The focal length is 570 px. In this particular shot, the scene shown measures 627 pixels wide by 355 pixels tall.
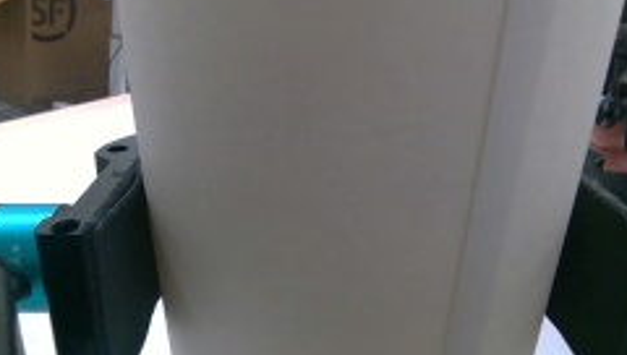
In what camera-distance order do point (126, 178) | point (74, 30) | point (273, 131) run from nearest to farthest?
1. point (273, 131)
2. point (126, 178)
3. point (74, 30)

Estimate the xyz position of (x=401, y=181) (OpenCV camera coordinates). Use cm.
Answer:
(1.0, 0.0, 6.5)

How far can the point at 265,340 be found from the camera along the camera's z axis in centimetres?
7.6

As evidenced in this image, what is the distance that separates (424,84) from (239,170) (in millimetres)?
24

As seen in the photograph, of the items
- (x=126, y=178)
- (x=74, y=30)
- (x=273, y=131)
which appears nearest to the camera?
(x=273, y=131)

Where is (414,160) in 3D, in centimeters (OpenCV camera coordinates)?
(1.1, -0.2, 6.4)

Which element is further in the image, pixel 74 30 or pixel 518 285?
pixel 74 30

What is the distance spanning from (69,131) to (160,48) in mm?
463

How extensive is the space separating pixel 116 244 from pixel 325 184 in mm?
32

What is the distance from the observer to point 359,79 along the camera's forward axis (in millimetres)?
61

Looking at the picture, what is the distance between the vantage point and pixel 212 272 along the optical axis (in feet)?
0.251

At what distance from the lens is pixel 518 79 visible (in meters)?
0.063

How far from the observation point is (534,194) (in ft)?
0.235

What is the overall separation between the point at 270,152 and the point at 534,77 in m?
0.031

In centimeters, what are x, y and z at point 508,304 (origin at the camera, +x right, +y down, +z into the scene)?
(2.6, 1.7, 7.8)

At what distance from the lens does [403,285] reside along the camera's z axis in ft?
0.231

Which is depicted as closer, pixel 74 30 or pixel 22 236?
pixel 22 236

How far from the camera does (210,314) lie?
80mm

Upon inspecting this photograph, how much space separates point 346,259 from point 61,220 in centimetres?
3.8

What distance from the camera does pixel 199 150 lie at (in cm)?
7.0

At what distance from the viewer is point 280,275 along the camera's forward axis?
2.82 inches
